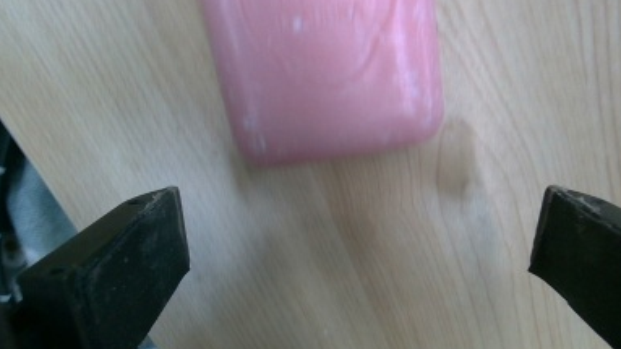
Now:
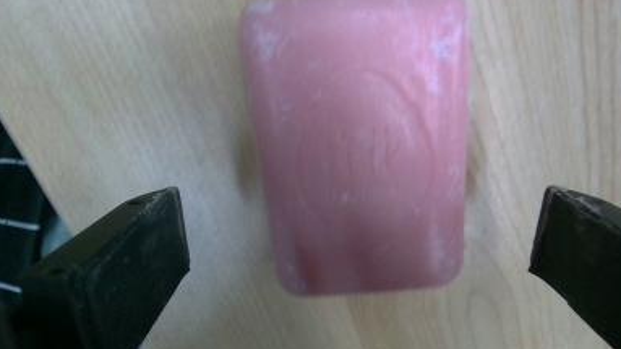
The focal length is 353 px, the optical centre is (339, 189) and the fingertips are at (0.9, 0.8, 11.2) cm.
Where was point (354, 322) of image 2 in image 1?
[339, 230]
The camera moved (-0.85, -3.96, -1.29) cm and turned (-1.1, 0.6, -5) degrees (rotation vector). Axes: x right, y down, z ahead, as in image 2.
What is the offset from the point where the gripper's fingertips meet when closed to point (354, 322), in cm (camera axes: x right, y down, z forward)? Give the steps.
In image 1: (339, 230)
Lens distortion: small
With the camera's turn undone = (339, 230) rotated by (1.1, -0.6, 5) degrees = (332, 223)
Parallax in y = 223 − 322 = -99 px
Pixels from centre = 223 − 189 = 34 px
Depth = (focal length × move down − pixels from centre × move ahead) ÷ parallax = (353 × (-3.96) − 34 × (-1.29)) ÷ (-99) = (-1397.88 − (-43.86)) ÷ (-99) = -1354.02 ÷ (-99) = 13.7 cm
Right of the camera = (x − centre x) × depth ÷ focal length = (354 − 339) × 13.7 ÷ 353 = 0.6 cm
Down from the camera = (y − centre y) × depth ÷ focal length = (322 − 189) × 13.7 ÷ 353 = 5.2 cm
Offset = (right, down, depth) − fingertips = (0.6, 5.2, 13.7) − (0.9, 0.8, 11.2) = (-0.3, 4.4, 2.5) cm
Would closing now pinch that exact spot? no
